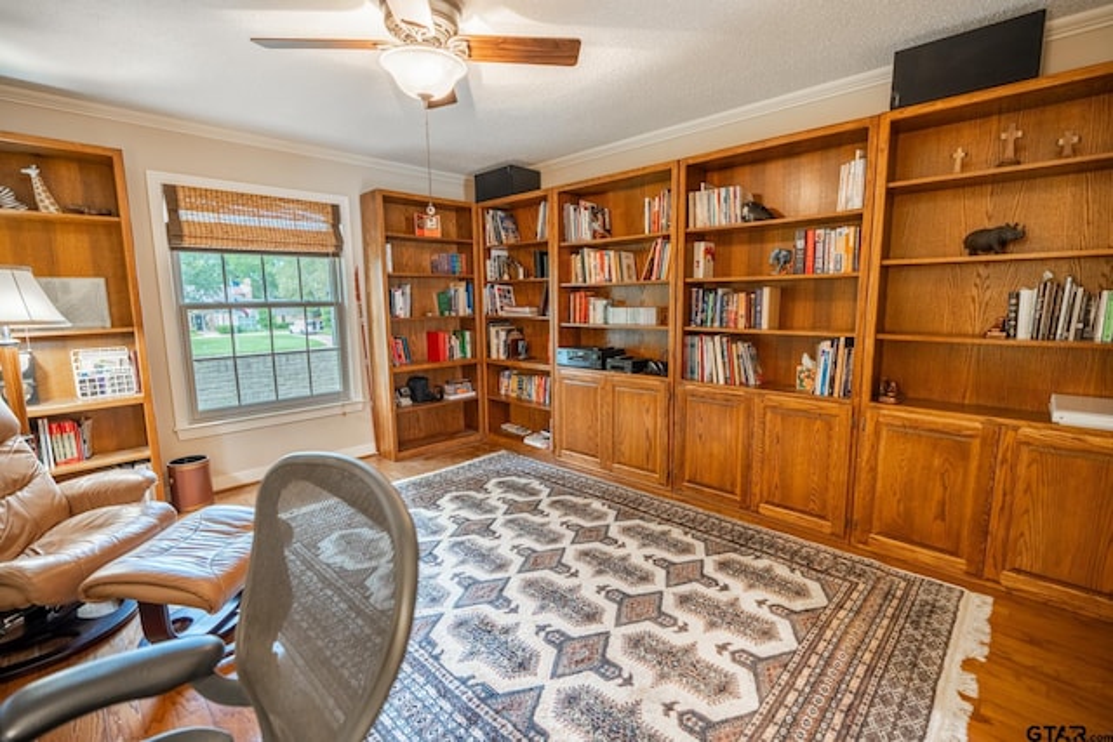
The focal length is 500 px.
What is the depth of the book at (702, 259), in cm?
311.9
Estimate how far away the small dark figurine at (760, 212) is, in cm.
285.7
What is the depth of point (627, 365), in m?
3.532
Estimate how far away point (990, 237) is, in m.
2.242
